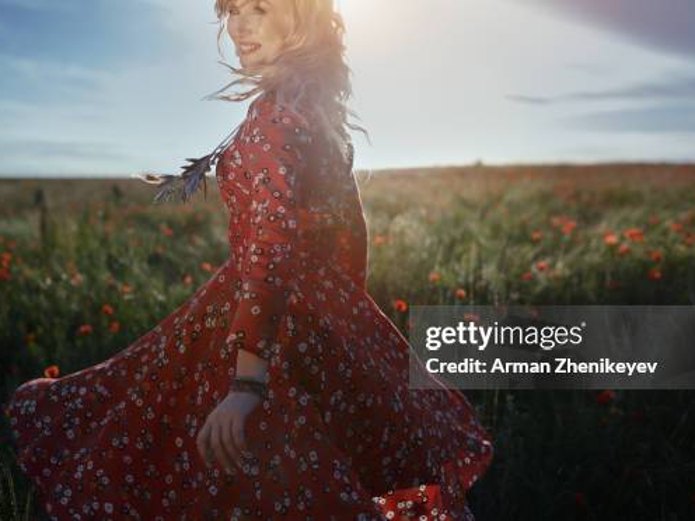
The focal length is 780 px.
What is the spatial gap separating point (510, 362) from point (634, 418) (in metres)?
0.59

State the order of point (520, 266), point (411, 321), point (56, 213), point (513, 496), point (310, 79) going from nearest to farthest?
point (310, 79) → point (513, 496) → point (411, 321) → point (520, 266) → point (56, 213)

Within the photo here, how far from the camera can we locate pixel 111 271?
525 centimetres

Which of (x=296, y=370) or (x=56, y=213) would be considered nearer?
(x=296, y=370)

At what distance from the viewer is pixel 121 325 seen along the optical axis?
409cm

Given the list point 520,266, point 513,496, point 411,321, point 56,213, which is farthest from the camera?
point 56,213

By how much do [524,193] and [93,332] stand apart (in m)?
5.40

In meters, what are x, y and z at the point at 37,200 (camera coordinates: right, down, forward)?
(-2.61, -0.50, 6.54)

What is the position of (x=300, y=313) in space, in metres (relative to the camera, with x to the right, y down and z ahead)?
(-0.12, 0.13, 1.98)

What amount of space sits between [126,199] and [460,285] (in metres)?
6.20

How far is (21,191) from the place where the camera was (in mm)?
18940

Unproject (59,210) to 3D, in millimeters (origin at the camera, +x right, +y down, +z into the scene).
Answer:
(-3121, -539, 8417)

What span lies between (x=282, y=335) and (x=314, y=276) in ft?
0.65

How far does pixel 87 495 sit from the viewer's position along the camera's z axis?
83.0 inches

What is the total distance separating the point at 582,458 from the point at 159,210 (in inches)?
238

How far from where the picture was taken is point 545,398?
353 cm

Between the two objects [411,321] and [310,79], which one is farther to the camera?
[411,321]

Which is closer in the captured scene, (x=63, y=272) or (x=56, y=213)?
(x=63, y=272)

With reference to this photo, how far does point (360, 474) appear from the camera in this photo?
2.15 m

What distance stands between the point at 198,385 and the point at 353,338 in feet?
1.42

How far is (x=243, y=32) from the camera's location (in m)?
1.97

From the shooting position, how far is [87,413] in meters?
2.26

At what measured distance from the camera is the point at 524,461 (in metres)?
2.98
